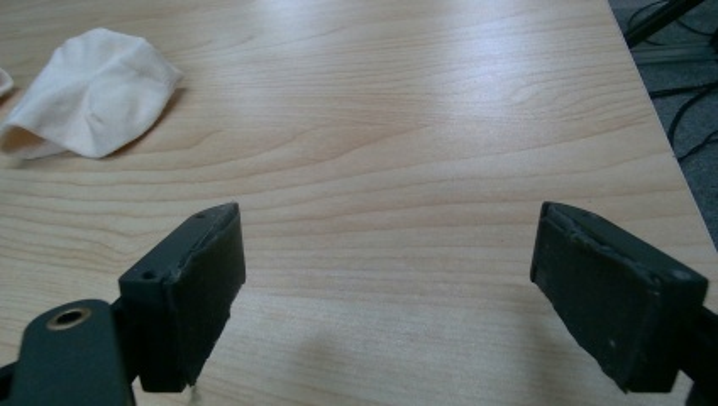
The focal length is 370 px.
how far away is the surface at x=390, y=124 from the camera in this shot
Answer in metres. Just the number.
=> 0.171
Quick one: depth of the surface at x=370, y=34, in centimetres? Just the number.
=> 22.5
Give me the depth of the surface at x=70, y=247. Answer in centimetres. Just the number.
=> 16.2
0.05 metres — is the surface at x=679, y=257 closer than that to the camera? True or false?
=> false
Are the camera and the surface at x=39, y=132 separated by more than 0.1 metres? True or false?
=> true
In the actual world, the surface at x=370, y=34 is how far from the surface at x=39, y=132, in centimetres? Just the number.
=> 19.4
